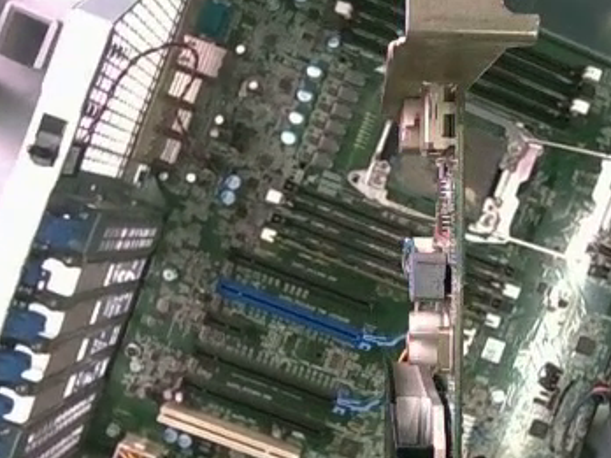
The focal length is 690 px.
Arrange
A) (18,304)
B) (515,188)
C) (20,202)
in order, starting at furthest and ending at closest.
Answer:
1. (515,188)
2. (18,304)
3. (20,202)

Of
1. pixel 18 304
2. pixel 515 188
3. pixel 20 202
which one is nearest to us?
pixel 20 202

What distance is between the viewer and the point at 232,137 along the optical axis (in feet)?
1.363

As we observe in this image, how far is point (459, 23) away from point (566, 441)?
1.127 ft

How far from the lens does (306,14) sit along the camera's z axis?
416mm

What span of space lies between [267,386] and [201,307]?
6.2 cm

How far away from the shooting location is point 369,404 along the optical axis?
1.344 feet

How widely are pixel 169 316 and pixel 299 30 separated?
0.186 metres

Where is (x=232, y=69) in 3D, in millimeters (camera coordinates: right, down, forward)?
(-41, -93, 419)

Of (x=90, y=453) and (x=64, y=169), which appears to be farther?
(x=90, y=453)

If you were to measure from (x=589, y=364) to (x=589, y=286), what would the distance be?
48 mm

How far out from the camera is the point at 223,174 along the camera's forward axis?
418 mm

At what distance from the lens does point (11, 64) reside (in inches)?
17.51

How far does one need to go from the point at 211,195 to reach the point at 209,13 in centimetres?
10.4

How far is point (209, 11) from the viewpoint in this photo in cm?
41.0

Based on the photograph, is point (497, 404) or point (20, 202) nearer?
point (20, 202)

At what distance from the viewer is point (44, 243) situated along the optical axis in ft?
1.007

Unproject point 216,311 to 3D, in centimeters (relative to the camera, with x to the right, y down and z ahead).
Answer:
(-5.2, 5.0, 41.9)

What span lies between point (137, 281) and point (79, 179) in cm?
10.0

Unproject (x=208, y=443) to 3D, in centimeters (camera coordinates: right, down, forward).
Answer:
(-5.8, 12.8, 41.6)

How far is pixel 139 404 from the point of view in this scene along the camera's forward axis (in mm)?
423

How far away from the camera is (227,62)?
0.419 meters

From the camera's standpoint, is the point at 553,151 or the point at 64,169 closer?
the point at 64,169
